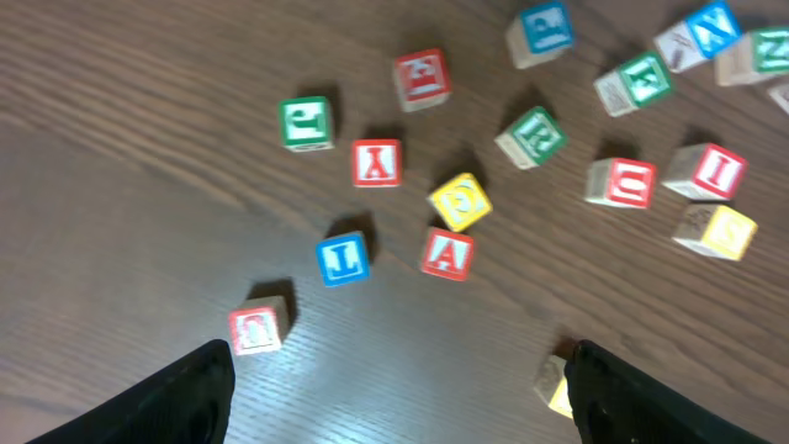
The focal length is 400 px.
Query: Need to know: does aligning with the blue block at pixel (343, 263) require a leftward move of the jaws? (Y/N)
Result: Y
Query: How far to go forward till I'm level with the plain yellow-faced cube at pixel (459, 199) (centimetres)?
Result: Around 17.5 centimetres to go.
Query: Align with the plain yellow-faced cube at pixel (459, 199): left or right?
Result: Right for the plain yellow-faced cube at pixel (459, 199).
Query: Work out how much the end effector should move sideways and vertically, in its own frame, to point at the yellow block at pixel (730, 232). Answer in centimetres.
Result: To center the yellow block at pixel (730, 232) on the tool axis, the gripper moves 23.1 centimetres to the right and 5.5 centimetres down.
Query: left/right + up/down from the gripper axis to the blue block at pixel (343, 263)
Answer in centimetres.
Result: Aligning the claw with the blue block at pixel (343, 263) in the end effector's frame takes 3.5 centimetres to the left and 6.9 centimetres down.
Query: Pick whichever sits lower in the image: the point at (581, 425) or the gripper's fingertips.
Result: In the image, the point at (581, 425) appears lower than the gripper's fingertips.
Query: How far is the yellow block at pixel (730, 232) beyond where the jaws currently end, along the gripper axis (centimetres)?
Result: 17.3 centimetres ahead.
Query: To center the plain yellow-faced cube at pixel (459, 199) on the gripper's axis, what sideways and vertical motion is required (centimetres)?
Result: Shift 4.1 centimetres to the right and 3.1 centimetres down.
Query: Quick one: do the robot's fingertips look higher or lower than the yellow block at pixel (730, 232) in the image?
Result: The robot's fingertips are lower in the image.
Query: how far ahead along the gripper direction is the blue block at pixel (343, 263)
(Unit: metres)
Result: Roughly 0.155 metres.
